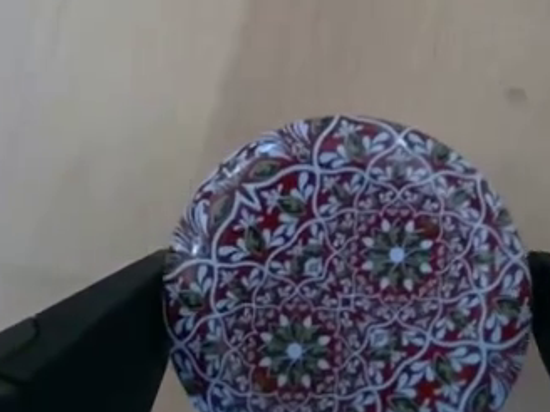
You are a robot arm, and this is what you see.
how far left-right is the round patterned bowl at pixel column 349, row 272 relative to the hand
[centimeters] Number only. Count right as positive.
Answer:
-0.4
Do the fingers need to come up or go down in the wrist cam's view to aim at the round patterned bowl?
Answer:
up
